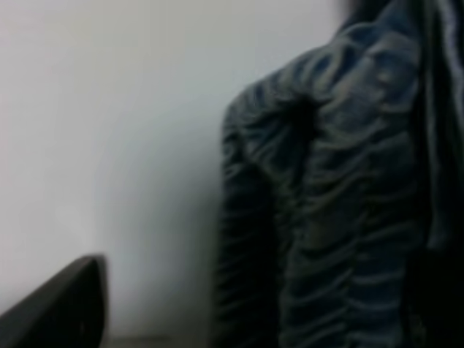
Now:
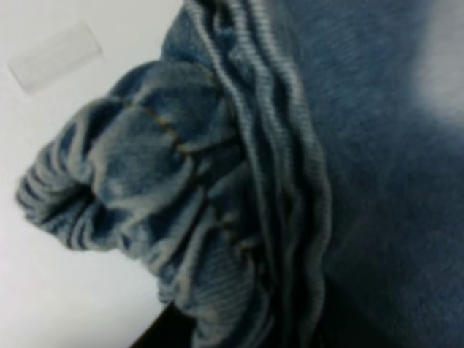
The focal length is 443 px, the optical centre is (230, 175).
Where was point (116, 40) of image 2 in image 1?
out of view
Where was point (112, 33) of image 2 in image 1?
out of view
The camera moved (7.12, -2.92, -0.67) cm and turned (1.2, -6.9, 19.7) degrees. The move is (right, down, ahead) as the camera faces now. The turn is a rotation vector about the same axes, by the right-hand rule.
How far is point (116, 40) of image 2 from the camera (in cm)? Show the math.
In image 1: out of view, so can't triangulate
Depth by eye ≈ 14.6 cm
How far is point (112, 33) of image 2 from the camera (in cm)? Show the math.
In image 1: out of view, so can't triangulate
Depth by eye ≈ 14.6 cm
